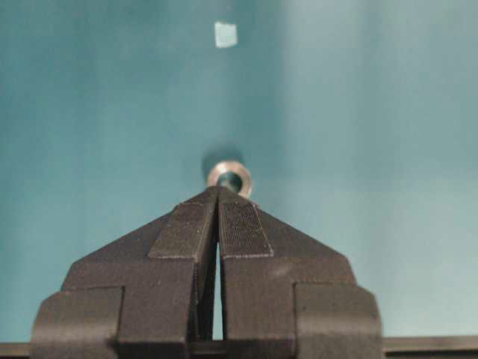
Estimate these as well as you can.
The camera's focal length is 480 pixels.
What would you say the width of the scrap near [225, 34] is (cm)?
To fit around the scrap near [225, 34], the fingers should spread 1.2 centimeters.
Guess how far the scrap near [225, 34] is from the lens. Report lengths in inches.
The distance between the lens and the scrap near [225, 34] is 10.2 inches.
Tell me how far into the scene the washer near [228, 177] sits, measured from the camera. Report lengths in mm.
Measured from the camera, the washer near [228, 177] is 266 millimeters away.
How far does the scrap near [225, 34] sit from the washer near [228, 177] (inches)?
The washer near [228, 177] and the scrap near [225, 34] are 3.1 inches apart.
